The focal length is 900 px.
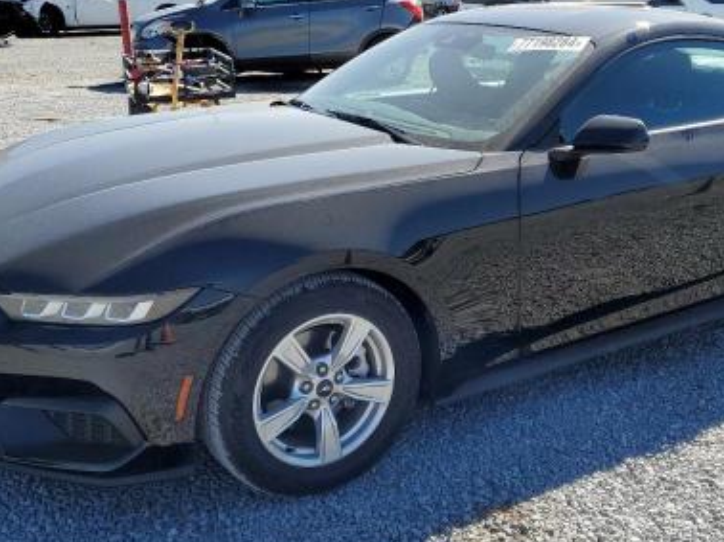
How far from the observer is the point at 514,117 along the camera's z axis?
3208mm

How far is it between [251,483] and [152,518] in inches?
12.9

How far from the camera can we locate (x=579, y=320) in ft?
10.8

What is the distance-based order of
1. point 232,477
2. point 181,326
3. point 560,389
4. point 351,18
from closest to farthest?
point 181,326
point 232,477
point 560,389
point 351,18

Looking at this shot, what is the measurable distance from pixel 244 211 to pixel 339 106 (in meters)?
1.29

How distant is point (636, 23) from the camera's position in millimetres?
3509

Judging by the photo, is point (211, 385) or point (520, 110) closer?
point (211, 385)

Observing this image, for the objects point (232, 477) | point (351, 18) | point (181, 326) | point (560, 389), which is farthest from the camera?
point (351, 18)

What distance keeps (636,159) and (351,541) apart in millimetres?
1716

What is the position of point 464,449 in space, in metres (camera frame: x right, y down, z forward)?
(0.36, 0.61, 3.12)

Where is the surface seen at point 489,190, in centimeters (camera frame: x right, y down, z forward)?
(43, -27, 297)

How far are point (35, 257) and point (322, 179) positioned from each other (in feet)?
2.84

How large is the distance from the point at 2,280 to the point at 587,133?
1.88 meters

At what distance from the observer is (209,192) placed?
274cm

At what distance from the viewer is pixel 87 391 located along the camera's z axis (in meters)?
2.53

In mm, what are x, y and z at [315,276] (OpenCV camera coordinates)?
(-138, 16, 2693)

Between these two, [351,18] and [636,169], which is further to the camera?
[351,18]

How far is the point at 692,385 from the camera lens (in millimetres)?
3529

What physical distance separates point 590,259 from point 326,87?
4.99 ft

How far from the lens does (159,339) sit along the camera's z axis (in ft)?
8.16

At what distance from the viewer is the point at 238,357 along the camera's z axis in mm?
2597

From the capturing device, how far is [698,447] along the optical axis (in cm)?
310

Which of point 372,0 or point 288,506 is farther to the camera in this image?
point 372,0
